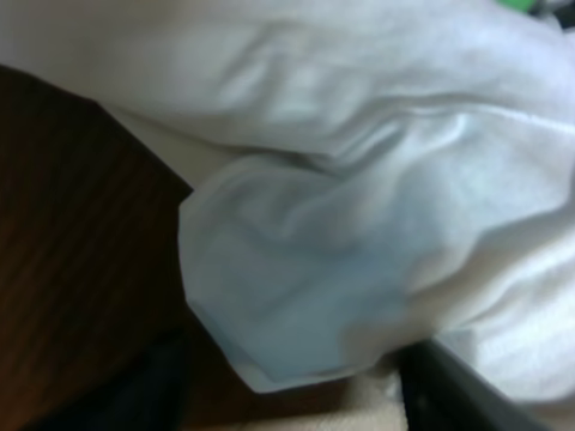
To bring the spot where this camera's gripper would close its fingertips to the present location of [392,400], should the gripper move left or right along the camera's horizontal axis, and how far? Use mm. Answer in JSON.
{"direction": "right", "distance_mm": 27}

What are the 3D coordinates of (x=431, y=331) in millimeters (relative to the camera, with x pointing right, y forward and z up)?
(35, 93, -28)

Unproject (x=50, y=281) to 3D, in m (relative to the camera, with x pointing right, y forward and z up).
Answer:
(-0.059, 0.098, -0.017)

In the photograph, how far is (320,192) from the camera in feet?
0.309

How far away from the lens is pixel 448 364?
0.239 feet

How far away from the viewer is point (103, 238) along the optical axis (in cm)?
9.9

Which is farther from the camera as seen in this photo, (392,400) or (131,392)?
(392,400)

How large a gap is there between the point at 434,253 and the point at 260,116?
0.053m

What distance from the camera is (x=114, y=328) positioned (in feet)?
0.326

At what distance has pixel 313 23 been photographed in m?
0.094

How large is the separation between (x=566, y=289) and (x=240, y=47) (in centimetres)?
9.9

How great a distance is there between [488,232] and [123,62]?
0.320 feet

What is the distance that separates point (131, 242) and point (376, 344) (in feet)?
0.218

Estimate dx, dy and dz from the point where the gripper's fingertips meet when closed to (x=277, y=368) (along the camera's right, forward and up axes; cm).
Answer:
(-0.4, 0.3, -0.4)

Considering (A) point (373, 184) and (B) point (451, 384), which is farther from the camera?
(A) point (373, 184)

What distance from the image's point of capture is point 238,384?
0.102 meters

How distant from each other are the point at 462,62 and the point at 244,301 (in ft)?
0.260

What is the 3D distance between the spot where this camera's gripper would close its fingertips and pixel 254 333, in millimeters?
11

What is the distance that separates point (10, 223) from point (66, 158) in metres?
0.021

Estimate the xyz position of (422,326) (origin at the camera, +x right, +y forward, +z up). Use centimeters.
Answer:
(3.2, 9.3, -2.7)

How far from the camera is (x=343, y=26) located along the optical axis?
9.4 cm

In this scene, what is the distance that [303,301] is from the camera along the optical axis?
9.4 centimetres

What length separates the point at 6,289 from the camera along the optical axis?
97mm
